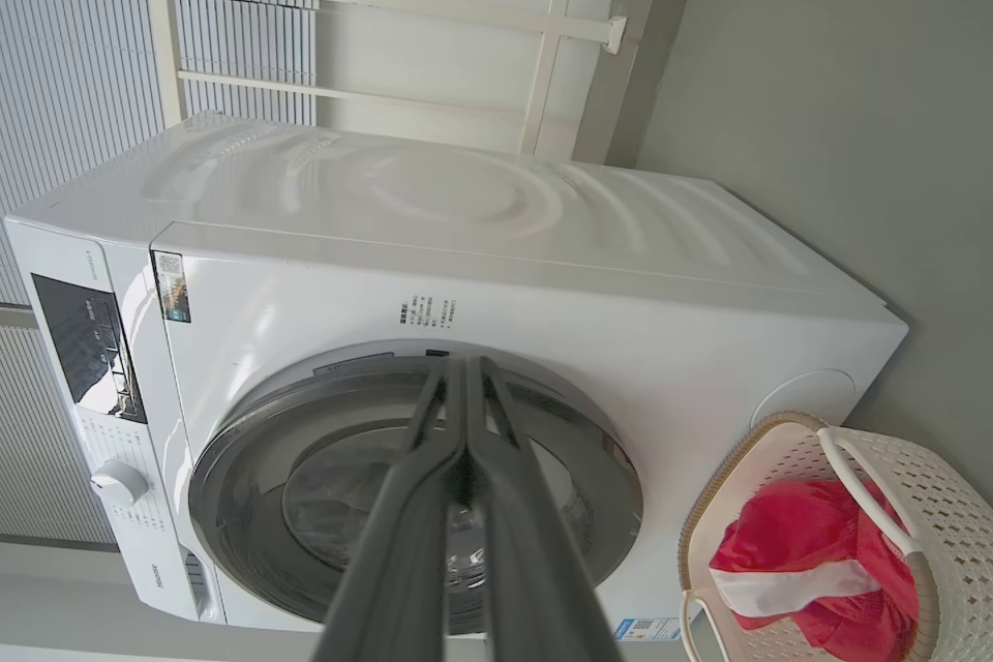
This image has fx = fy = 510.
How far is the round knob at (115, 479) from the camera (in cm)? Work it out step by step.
Real span ≈ 5.1 cm
Edges: (101, 465), (136, 501)
Span in pixels = √((136 − 101)² + (501 − 465)²) = 50 px
Distance from the camera = focal length × real span / span in pixels = 510 × 5.1 / 50 = 52.0 cm
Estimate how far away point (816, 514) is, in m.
0.462
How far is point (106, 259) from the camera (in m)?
0.407
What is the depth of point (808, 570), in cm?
43.6
